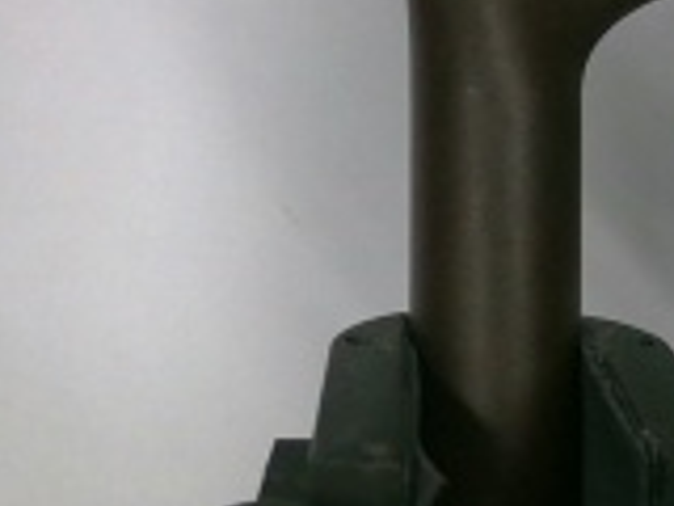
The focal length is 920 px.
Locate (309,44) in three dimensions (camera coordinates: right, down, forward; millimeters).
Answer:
(-5, -39, 178)

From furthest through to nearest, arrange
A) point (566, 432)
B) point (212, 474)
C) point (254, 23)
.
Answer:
point (254, 23)
point (212, 474)
point (566, 432)

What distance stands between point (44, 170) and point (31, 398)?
0.043 metres

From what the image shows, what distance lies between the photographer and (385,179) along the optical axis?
16.8cm

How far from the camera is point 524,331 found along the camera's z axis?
76mm

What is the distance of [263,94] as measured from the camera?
0.176m

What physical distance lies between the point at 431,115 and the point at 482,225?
0.038 feet

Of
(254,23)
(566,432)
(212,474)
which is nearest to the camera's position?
(566,432)

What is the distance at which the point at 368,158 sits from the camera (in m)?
0.169

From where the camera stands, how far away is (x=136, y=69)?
182 millimetres

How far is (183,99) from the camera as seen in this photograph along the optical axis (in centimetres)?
17.9

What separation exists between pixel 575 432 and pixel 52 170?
0.423 feet

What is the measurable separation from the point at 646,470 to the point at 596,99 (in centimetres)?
11.2

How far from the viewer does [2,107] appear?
185 mm

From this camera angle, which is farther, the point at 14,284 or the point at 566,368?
the point at 14,284

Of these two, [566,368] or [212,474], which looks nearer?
[566,368]

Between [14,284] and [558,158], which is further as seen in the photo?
[14,284]

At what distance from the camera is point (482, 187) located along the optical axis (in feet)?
0.258

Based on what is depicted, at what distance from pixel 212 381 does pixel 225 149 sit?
0.142ft

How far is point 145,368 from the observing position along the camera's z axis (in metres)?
0.165

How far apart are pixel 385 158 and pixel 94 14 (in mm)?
65

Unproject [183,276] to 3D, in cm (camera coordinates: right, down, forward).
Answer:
(-2.7, 0.4, 16.9)

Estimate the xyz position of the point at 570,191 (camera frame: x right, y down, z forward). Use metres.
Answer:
(0.021, -0.005, 0.080)
